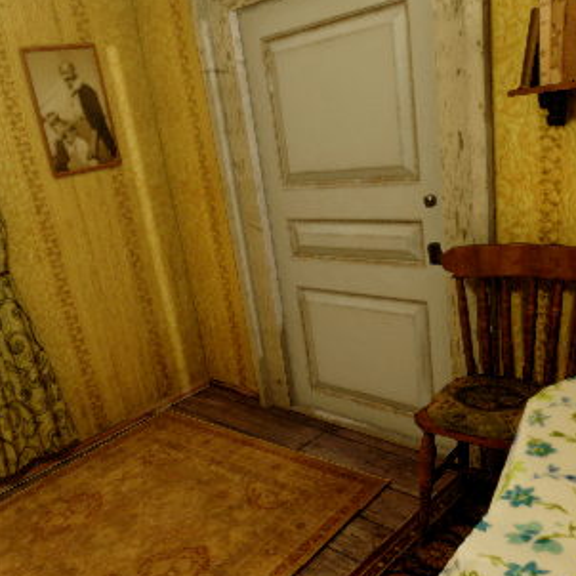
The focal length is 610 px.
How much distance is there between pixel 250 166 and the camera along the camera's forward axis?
128 inches

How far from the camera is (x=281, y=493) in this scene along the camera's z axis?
9.22 feet

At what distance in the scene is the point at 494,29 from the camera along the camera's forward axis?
2.23 meters

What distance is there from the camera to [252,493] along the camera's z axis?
284 centimetres

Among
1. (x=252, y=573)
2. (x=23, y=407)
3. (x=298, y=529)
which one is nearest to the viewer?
(x=252, y=573)

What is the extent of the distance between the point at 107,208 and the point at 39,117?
594mm

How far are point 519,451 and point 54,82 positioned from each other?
290 centimetres

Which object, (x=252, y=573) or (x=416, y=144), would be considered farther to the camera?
(x=416, y=144)

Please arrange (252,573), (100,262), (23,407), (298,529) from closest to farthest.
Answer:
(252,573) < (298,529) < (23,407) < (100,262)

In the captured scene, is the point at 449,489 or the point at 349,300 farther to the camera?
the point at 349,300

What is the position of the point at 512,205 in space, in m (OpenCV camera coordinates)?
(0.83, -0.30, 2.36)

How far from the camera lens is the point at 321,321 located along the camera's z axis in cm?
331

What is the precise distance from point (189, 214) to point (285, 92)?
105 cm

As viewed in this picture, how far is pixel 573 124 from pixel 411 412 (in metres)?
1.54

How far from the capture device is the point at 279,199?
3259 millimetres

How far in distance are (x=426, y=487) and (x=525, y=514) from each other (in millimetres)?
1114

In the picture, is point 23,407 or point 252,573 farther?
point 23,407

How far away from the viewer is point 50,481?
3.18 meters

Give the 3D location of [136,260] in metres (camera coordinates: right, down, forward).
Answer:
(-0.92, -0.16, 3.67)

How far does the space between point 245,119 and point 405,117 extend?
2.99ft

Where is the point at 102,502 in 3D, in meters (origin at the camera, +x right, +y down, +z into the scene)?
(-0.93, 1.08, 2.92)

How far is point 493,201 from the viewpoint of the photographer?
239 cm

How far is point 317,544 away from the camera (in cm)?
243
